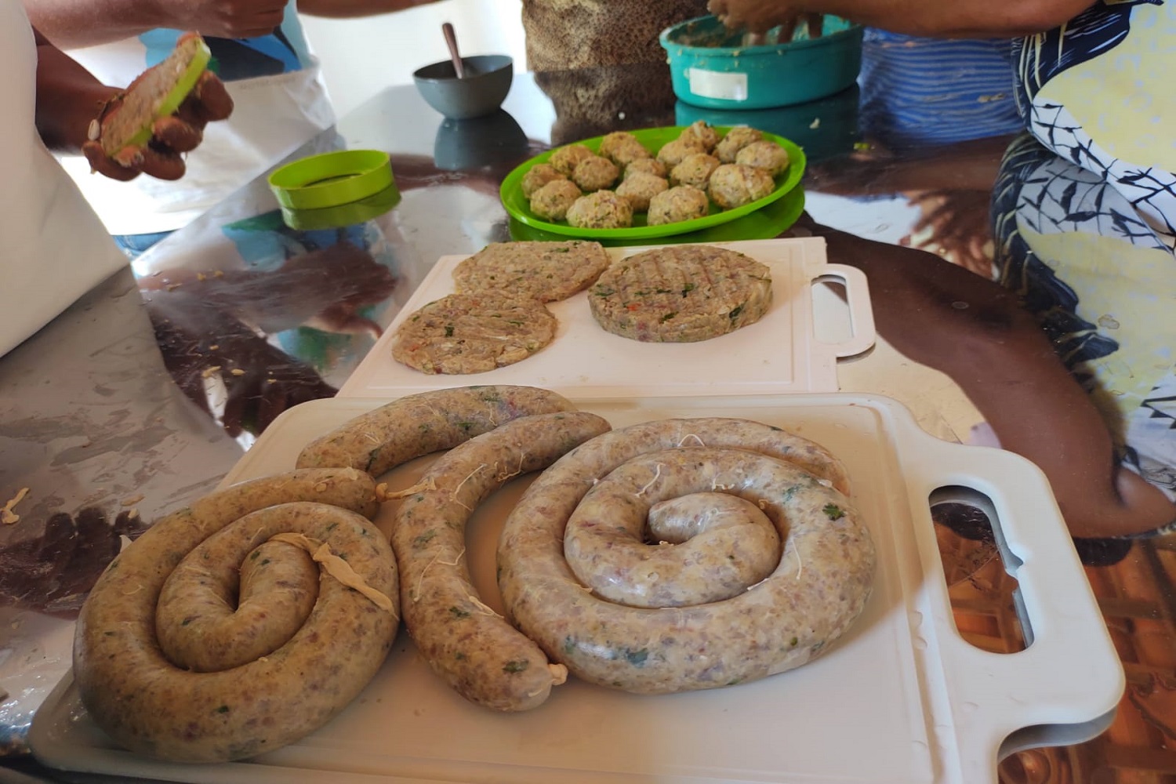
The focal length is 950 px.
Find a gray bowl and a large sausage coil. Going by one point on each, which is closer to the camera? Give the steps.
Gray bowl: at (467, 88), depth ≈ 104.9 cm
Large sausage coil: at (705, 584), depth ≈ 41.3 cm
Depths: 41.3 < 104.9
Closer to the camera: large sausage coil
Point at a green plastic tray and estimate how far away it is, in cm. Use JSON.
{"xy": [640, 227], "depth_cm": 73.1}
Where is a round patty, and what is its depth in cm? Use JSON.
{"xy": [680, 294], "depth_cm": 62.9}
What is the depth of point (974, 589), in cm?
44.1
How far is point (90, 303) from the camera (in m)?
0.76
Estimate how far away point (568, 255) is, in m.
0.70
